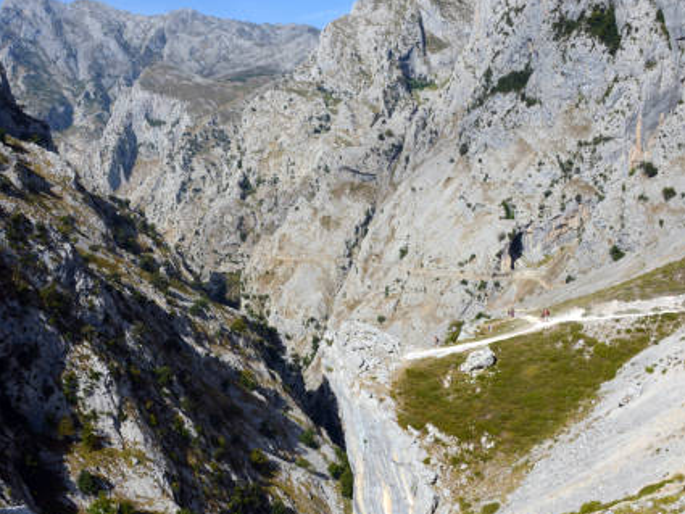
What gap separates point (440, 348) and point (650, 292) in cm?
2671

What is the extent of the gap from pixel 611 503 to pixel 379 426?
27.4 metres

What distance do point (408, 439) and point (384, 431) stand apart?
14.2 ft

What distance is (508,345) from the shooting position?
68588 mm

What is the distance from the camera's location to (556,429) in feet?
169

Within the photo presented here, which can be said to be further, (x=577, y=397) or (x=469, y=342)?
(x=469, y=342)

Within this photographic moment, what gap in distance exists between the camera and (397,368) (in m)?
67.4

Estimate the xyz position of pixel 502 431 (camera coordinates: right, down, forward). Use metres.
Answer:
(15.52, 17.15, 53.81)

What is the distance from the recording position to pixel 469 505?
47.8 m

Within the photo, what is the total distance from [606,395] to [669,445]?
13.4 m

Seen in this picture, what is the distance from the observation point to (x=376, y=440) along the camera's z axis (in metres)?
61.6

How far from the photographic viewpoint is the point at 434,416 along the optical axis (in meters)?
57.5

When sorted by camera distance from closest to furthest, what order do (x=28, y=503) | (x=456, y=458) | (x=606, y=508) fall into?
(x=606, y=508), (x=456, y=458), (x=28, y=503)

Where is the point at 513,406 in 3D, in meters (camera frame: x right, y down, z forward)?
(17.38, 15.46, 56.40)

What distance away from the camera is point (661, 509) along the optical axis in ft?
98.8

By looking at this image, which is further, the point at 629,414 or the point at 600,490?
the point at 629,414

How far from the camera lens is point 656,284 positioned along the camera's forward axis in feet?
241

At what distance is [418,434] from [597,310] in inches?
1219

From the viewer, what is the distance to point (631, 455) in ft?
137

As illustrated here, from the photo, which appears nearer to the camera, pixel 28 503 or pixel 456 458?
pixel 456 458

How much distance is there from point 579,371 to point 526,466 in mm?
15088

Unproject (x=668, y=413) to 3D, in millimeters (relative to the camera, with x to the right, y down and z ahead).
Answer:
(25370, 12311, 44088)

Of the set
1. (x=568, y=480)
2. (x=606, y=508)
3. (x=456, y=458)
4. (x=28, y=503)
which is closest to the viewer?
(x=606, y=508)
